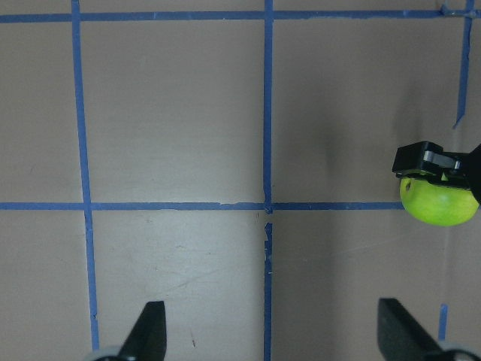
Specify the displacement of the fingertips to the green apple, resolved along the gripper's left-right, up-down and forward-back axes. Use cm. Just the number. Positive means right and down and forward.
(+20.9, -0.4, +24.2)
